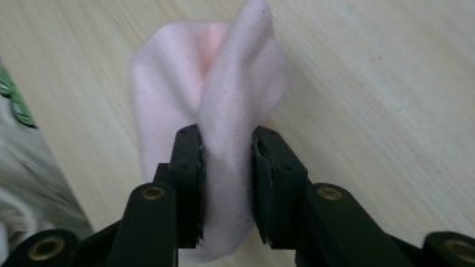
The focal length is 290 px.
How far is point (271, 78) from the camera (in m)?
0.098
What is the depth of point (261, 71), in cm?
9.6
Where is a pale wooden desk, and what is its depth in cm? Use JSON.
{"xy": [382, 72], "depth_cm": 12.8}
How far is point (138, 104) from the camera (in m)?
0.123
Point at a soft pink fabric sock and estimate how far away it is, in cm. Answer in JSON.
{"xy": [212, 105], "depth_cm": 8.9}
